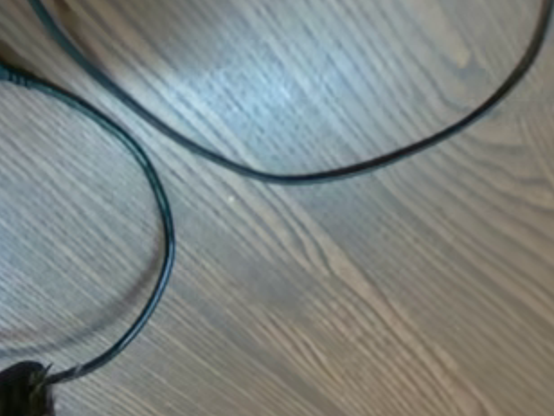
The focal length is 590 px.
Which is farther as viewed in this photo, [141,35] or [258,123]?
[258,123]

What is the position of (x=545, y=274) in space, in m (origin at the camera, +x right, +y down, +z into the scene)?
(0.181, 0.045, 0.376)

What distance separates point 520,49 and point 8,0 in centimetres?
25.0

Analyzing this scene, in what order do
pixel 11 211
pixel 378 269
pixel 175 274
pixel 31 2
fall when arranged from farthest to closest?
pixel 378 269 → pixel 175 274 → pixel 11 211 → pixel 31 2

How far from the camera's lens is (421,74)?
0.984 ft

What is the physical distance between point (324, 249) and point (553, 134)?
0.511 feet

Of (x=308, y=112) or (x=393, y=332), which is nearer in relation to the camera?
(x=308, y=112)

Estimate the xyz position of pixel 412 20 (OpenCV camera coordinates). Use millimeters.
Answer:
(69, -95, 287)

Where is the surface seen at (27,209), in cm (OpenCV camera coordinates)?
(-11.1, 0.1, 27.7)

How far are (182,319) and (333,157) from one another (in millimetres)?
117

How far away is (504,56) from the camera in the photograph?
1.010 feet

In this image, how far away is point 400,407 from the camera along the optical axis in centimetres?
38.5

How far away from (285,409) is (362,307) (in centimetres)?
7.9

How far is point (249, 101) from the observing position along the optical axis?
0.28m

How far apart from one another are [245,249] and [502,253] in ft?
0.55

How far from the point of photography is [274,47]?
276mm

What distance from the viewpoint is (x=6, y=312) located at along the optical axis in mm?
292

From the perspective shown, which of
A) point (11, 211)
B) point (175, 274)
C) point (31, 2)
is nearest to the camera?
point (31, 2)

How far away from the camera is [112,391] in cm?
32.3

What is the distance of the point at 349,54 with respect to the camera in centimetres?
28.6

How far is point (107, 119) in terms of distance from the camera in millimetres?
270

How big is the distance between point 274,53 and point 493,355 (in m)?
0.26
